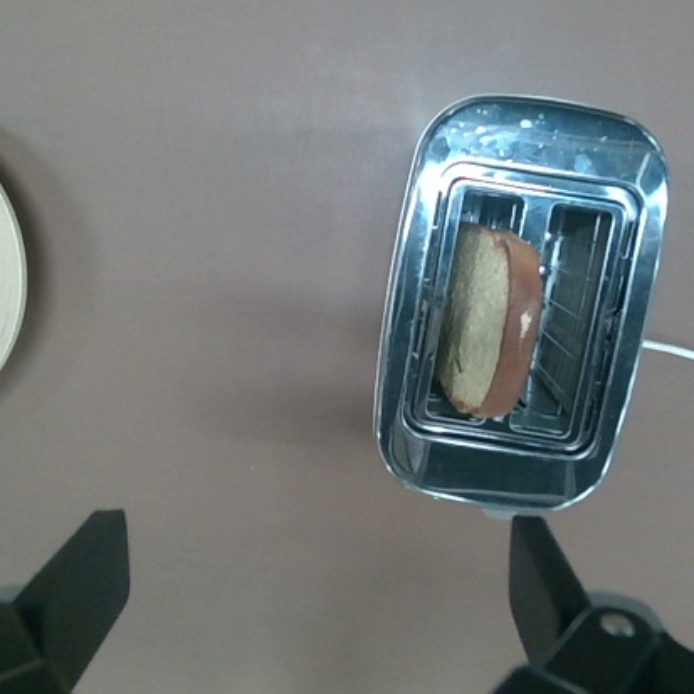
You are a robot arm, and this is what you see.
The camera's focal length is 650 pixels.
Work out how the tool tip must move in its own frame to touch the toaster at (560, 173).
Options: 12cm to the right, 10cm down, 22cm forward | 12cm to the left, 10cm down, 22cm forward | 12cm to the left, 10cm up, 22cm forward | 12cm to the right, 10cm up, 22cm forward
-> 12cm to the right, 10cm up, 22cm forward
Relative to my gripper, is the bread on the left or the right?
Options: right | left
-> right
How far is the bread in front of your fingers, counting only the direction they point?
Options: 47cm | 20cm | 31cm | 13cm
-> 20cm
vertical gripper-frame offset to the bread?
Options: 4cm down | 4cm up
-> 4cm up
